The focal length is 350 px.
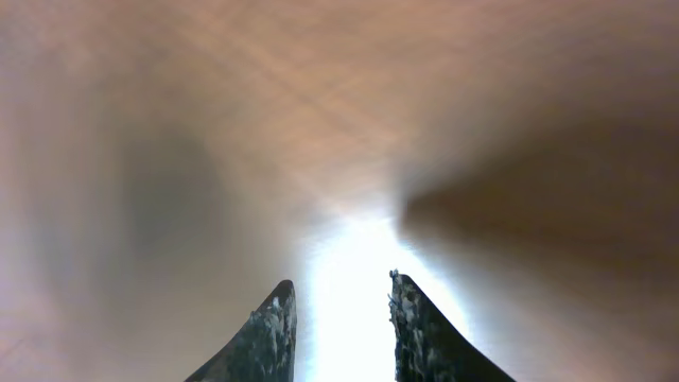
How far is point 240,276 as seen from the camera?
6.49 inches

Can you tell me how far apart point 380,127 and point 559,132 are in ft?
0.187

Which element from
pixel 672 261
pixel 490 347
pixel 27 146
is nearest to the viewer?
pixel 672 261

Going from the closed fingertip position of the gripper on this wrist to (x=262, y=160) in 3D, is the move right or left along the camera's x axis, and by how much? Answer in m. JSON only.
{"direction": "left", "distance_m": 0.033}

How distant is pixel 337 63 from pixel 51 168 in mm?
230

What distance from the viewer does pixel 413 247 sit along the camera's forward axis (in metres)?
0.125

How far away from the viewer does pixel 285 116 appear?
0.147m

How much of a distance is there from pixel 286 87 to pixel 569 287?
4.90 inches

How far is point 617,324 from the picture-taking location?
0.326ft

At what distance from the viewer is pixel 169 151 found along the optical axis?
0.598 ft

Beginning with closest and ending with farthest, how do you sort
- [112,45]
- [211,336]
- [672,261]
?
1. [672,261]
2. [211,336]
3. [112,45]

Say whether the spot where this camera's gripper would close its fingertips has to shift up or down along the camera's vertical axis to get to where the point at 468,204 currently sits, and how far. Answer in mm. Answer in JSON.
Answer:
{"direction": "up", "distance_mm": 30}

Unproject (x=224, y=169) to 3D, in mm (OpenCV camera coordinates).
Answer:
(-54, -10, 165)

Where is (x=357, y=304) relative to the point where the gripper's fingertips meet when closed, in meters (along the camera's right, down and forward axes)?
(0.008, 0.011, 0.043)

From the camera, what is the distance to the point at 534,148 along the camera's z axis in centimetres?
10.6

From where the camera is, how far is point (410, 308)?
0.272 ft

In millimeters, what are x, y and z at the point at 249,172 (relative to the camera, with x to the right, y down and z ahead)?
(-40, -8, 158)

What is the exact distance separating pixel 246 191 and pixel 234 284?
47 mm

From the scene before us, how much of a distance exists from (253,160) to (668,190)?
0.144 metres

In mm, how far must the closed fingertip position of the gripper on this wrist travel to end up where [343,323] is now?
50

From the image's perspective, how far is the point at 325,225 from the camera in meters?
0.142

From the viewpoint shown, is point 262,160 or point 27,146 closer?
point 262,160

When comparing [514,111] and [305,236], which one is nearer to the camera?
[514,111]

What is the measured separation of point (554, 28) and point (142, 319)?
0.242 metres

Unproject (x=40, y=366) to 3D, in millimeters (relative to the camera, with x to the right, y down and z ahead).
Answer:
(-230, 138, 266)

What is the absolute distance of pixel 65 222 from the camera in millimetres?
236
